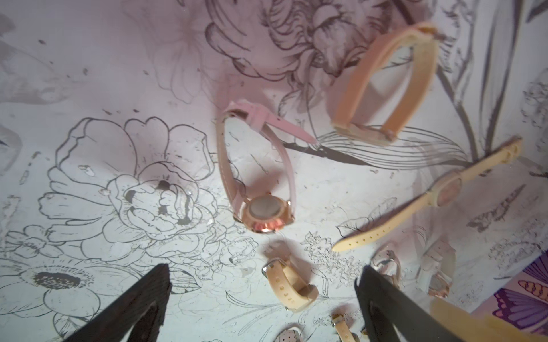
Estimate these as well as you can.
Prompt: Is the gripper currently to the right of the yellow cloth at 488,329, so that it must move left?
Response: no

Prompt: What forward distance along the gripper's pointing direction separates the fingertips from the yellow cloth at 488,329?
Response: about 0.7 inches

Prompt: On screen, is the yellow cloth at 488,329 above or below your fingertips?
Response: below

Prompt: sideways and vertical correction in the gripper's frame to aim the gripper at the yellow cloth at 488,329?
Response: right 6.9 inches, down 3.4 inches

